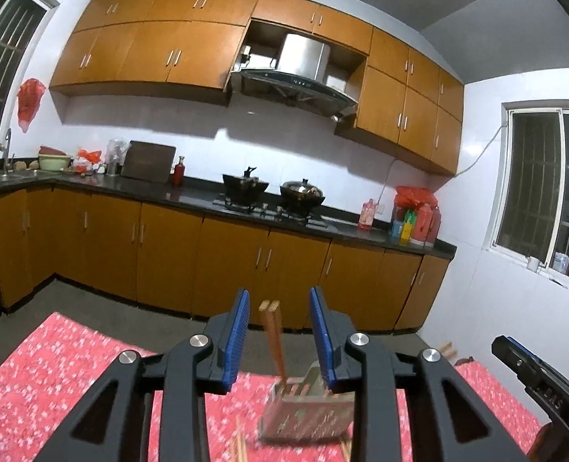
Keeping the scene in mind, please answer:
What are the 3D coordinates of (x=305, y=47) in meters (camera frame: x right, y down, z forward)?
(0.153, -1.315, 1.365)

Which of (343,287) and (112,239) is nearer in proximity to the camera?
(112,239)

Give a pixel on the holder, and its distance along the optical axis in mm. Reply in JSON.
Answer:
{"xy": [308, 404], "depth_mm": 232}

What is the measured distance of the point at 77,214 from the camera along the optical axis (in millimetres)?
1108

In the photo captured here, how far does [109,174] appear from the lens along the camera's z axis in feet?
4.936

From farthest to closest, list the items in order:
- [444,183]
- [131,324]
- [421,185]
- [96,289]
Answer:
[421,185] → [444,183] → [96,289] → [131,324]

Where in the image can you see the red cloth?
(65, 370)

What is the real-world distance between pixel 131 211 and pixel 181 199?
1.019 ft

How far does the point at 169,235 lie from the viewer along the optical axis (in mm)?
1259

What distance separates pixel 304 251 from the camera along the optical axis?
4.690 feet

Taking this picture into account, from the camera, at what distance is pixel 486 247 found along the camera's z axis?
136.4cm

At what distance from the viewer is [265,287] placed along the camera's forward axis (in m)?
1.442

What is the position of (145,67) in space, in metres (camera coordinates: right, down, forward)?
(-0.927, -1.106, 1.154)

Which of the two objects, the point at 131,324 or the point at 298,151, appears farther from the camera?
the point at 298,151

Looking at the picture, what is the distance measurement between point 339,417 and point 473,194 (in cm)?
206.7

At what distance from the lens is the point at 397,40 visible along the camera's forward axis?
4.528 ft

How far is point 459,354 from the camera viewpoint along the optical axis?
4.362ft

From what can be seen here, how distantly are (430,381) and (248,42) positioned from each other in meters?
2.172

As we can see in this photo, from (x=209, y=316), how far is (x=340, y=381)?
1543 millimetres
